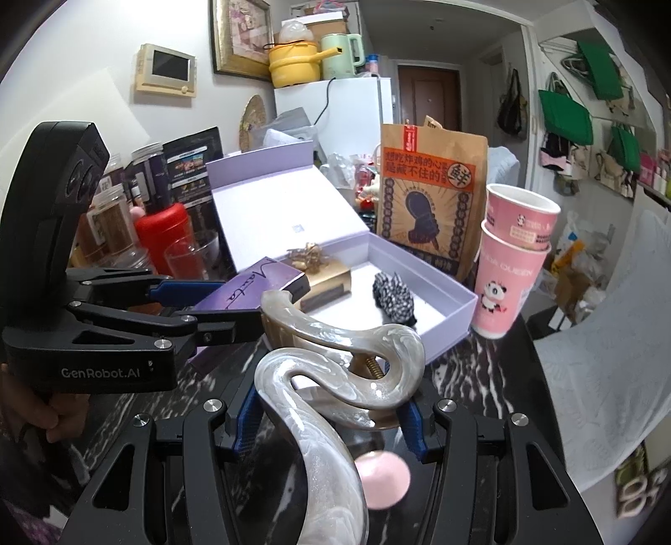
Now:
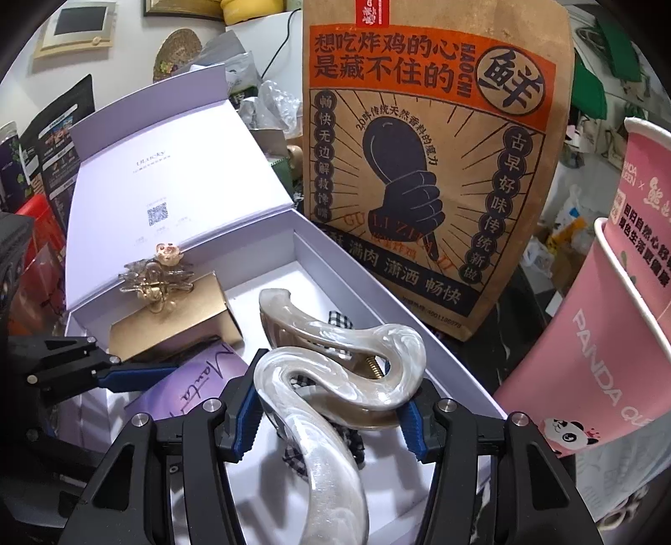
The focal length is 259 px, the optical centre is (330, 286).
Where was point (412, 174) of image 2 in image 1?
[426, 214]
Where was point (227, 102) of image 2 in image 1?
[313, 166]
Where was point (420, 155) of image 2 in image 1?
[428, 206]
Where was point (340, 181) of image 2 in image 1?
[395, 218]
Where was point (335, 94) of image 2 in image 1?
[394, 180]
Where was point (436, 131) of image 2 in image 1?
[434, 197]
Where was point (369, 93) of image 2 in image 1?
[408, 181]
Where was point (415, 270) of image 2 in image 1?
[430, 256]
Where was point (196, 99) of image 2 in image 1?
[295, 162]
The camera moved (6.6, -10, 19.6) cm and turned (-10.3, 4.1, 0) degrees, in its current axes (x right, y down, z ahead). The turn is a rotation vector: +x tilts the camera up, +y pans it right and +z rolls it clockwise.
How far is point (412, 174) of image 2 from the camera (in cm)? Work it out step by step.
Same point in image 1: (426, 214)
Lens distortion: too large to triangulate
Depth by eye ≈ 13.1 cm
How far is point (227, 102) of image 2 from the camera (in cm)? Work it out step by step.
Same point in image 1: (313, 166)
Lens distortion: too large to triangulate
Depth by eye ≈ 25.5 cm
